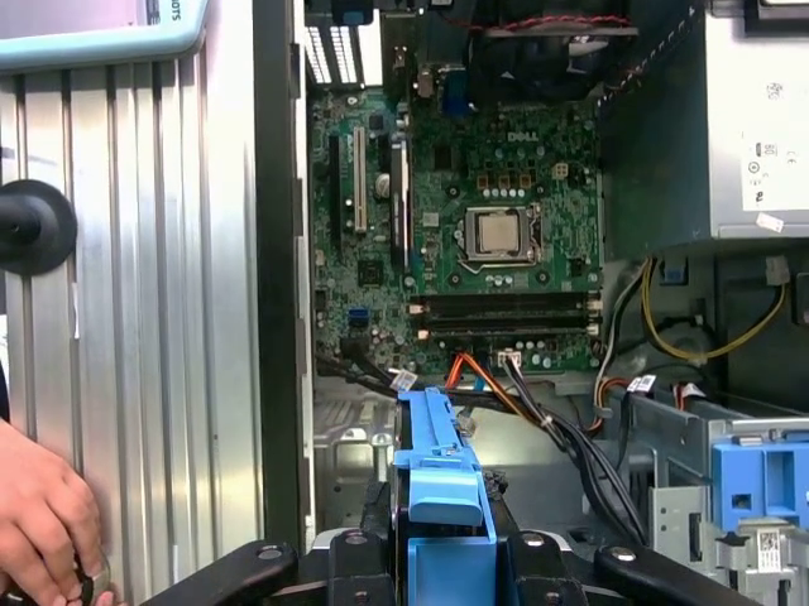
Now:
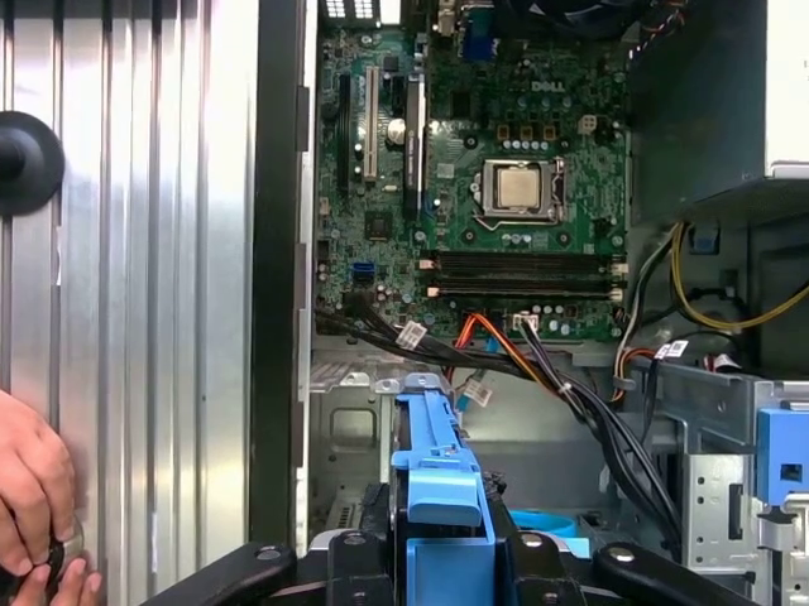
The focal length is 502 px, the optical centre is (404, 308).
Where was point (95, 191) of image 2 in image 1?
[106, 250]
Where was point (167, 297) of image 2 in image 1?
[177, 346]
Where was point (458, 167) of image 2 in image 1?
[442, 215]
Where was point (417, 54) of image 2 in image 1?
[399, 121]
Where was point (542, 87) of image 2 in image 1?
[517, 137]
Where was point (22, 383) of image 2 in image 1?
[47, 432]
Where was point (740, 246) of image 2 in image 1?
[707, 276]
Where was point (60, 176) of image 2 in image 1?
[73, 238]
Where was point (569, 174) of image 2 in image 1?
[545, 218]
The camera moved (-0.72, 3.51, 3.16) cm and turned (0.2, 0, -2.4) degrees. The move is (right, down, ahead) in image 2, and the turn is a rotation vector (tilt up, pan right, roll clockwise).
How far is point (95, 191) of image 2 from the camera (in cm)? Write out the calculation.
In image 1: (106, 250)
Lens distortion: small
With the camera's turn undone = (106, 250) rotated by (-0.2, 0, 2.4) degrees = (109, 239)
Parallax in y = 239 - 191 = 48 px
Pixels from centre = 239 - 308 = -69 px
Depth = (focal length * move down - pixels from centre * move ahead) / parallax = (502 * 3.51 - (-69) * 3.16) / 48 = (1762.02 - (-218.04)) / 48 = 1980.06 / 48 = 41.3 cm
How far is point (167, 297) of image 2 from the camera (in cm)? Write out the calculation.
In image 1: (177, 346)
Lens distortion: small
With the camera's turn undone = (177, 346) rotated by (-0.2, 0, 2.4) degrees = (176, 338)
Parallax in y = 338 - 297 = 41 px
Pixels from centre = 338 - 308 = 30 px
Depth = (focal length * move down - pixels from centre * move ahead) / parallax = (502 * 3.51 - 30 * 3.16) / 41 = (1762.02 - 94.8) / 41 = 1667.22 / 41 = 40.7 cm
